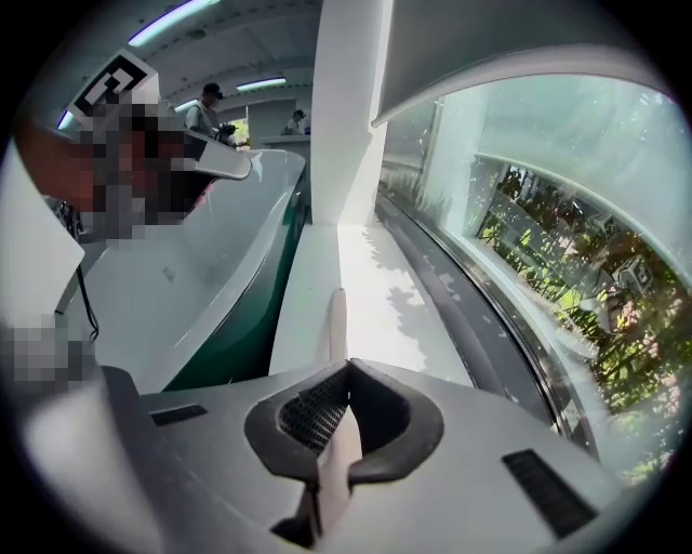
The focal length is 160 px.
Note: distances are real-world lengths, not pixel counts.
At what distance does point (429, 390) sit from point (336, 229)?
20.13 inches

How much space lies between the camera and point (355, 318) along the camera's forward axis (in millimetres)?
271

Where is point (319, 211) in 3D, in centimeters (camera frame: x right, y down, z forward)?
(-8.8, -22.5, 51.7)

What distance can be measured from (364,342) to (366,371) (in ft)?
0.52

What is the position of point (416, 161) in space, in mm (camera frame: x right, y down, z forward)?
(340, -567, 655)

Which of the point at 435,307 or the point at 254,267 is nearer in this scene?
the point at 254,267

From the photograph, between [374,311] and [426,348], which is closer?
[426,348]

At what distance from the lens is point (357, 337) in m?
0.24

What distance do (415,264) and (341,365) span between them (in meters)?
0.33

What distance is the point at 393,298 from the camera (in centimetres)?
31.1

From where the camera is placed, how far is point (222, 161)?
0.11 metres

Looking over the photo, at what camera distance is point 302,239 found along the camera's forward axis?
459 mm

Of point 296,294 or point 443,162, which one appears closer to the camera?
point 296,294

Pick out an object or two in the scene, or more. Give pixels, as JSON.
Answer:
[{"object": "window", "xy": [541, 234]}]

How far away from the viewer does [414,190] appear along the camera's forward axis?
27.31 inches

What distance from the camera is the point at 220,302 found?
0.510 ft

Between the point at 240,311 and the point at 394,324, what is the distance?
229mm

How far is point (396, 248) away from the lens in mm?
454
